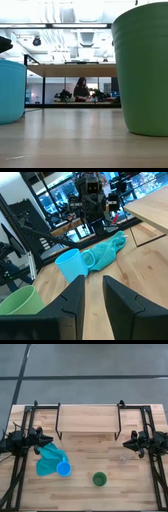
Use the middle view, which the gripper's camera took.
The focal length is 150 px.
How far ahead, along the approach direction, is the teal cloth at <107, 248> from the gripper fingers (cm)? Round it.
Approximately 43 cm.
tool tip to the bright blue cup at <73, 263>, distance please
Answer in cm. Round it.
Approximately 35 cm.
How far do the fingertips need to slide left or right to match up with the teal cloth at <107, 248> (cm)? Round it.
Right by 8 cm.
